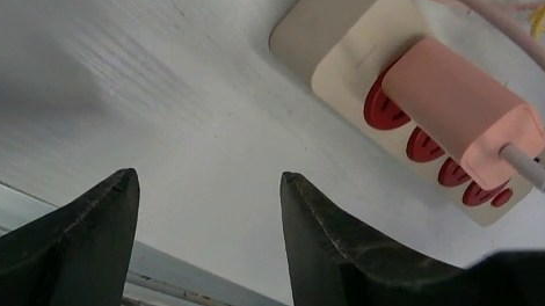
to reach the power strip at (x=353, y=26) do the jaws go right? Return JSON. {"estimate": true}
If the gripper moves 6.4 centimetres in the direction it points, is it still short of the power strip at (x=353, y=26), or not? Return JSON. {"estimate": false}
